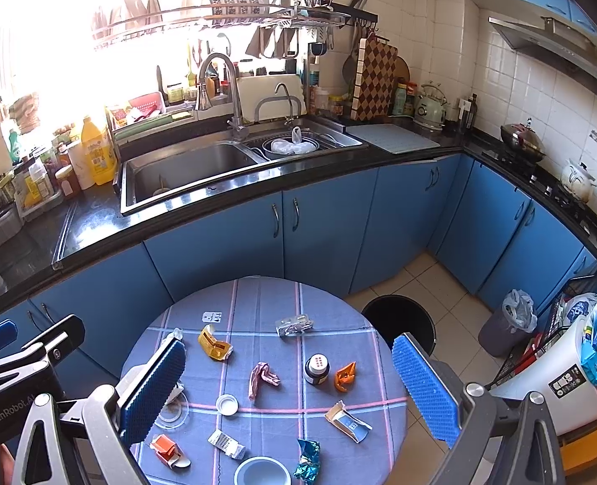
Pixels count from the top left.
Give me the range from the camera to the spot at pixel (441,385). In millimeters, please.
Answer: Approximately 71 millimeters.
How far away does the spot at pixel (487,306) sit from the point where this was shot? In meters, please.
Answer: Approximately 1.270 meters.
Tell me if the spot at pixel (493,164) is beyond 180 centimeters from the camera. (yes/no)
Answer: No.
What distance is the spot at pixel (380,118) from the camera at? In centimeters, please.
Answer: Approximately 121.2 centimeters.
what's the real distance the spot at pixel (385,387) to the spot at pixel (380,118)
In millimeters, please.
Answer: Approximately 1260 millimeters.
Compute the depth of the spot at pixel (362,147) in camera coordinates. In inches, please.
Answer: Approximately 32.9 inches.
